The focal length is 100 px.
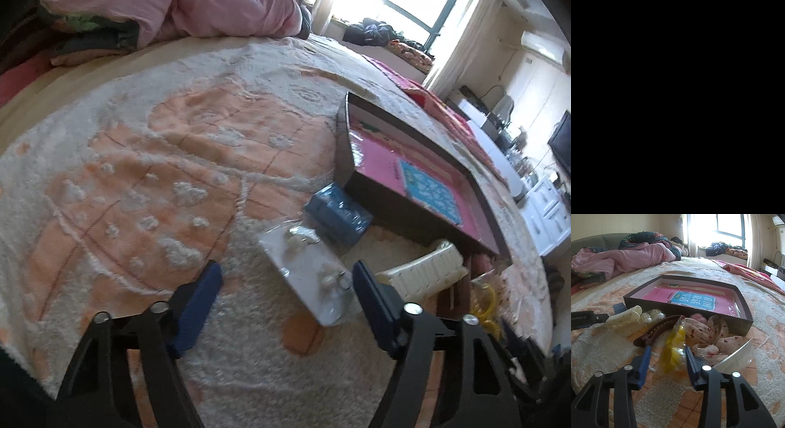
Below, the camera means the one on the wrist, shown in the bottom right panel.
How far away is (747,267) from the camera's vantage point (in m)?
1.191

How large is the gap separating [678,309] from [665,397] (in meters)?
0.150

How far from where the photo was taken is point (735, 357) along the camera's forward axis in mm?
99

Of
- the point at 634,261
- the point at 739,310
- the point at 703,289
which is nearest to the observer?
the point at 739,310

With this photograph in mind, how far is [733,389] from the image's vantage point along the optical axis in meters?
0.053

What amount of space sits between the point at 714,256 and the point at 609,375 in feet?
9.554

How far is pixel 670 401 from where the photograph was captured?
0.093m

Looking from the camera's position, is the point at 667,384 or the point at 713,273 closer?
the point at 667,384

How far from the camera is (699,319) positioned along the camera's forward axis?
166 mm

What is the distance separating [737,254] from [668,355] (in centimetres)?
299.6

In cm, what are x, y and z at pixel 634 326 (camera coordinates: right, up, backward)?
(-7.7, -0.9, -17.0)

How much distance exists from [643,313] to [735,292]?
0.314 metres

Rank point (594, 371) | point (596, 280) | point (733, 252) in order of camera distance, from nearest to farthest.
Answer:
point (594, 371) → point (596, 280) → point (733, 252)

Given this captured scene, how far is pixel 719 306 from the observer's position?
0.264 m

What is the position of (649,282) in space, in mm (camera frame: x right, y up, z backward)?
(-96, 135, -328)

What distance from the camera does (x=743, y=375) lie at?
0.359ft

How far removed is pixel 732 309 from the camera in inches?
10.15

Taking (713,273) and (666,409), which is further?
(713,273)

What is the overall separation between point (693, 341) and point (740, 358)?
0.216ft

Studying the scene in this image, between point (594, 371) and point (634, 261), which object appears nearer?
point (594, 371)

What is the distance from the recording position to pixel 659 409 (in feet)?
0.278

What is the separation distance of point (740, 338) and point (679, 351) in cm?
9.6

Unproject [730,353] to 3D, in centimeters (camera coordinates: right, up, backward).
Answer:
(7.1, -4.2, -12.0)
